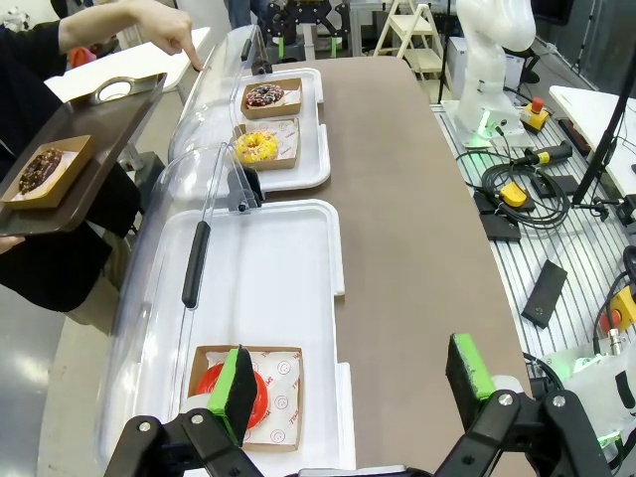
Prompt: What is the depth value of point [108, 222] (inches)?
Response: 28.2

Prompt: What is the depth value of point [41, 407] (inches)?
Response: 49.6

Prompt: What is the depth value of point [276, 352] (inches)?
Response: 18.0

